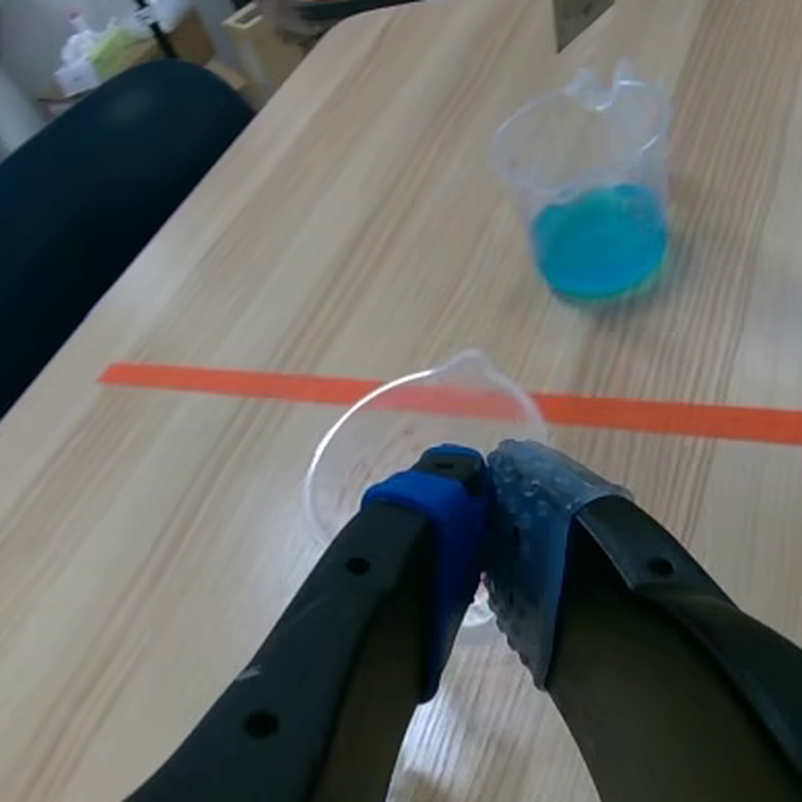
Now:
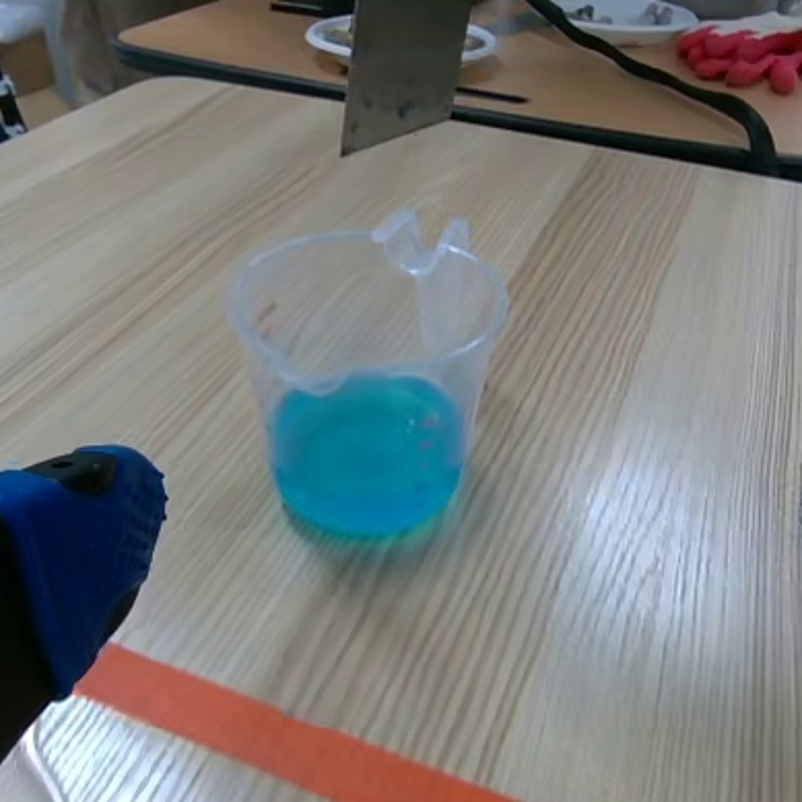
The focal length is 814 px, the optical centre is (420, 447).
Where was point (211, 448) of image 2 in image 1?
[491, 271]
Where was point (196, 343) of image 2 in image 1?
[455, 209]
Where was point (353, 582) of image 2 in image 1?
[611, 321]
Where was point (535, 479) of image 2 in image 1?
[721, 228]
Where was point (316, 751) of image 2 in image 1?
[614, 409]
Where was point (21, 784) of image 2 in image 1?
hidden
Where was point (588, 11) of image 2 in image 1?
out of view
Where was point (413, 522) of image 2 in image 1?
[641, 274]
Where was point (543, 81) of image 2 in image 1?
out of view
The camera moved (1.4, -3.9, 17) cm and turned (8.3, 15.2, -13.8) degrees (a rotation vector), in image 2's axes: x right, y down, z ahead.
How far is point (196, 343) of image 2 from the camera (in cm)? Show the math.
Match in image 1: (455, 209)
Lens distortion: small
Without the rotation = (455, 209) rotated by (-8.3, -15.2, 13.8) degrees = (282, 319)
Parallax in x = 282 - 196 = 86 px
Pixels from centre = 282 - 420 = -138 px
Depth = (focal length * move right - pixels from centre * move ahead) / parallax = (814 * 1.4 - (-138) * 17) / 86 = (1139.6 - (-2346)) / 86 = 3485.6 / 86 = 40.5 cm
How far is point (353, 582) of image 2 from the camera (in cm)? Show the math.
Match in image 1: (611, 321)
Lens distortion: small
Without the rotation = (611, 321) rotated by (-8.3, -15.2, 13.8) degrees = (402, 463)
Parallax in y = 463 - 582 = -119 px
Pixels from centre = 463 - 447 = 16 px
Depth = (focal length * move down - pixels from centre * move ahead) / parallax = (814 * (-3.9) - 16 * 17) / (-119) = (-3174.6 - 272) / (-119) = -3446.6 / (-119) = 29.0 cm
